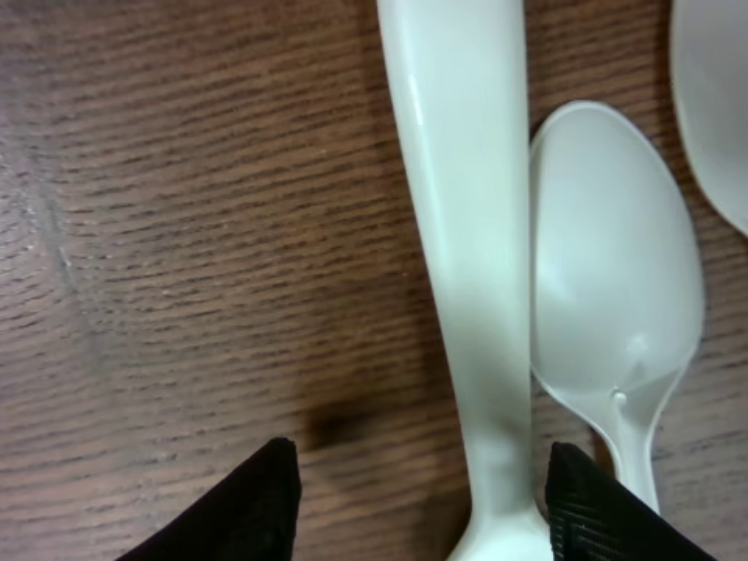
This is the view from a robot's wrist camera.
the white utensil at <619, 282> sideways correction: Right: 1.5 inches
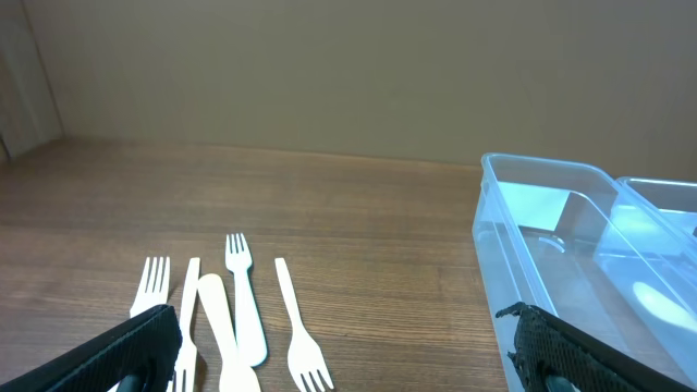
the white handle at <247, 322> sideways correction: Left: 3.3 inches
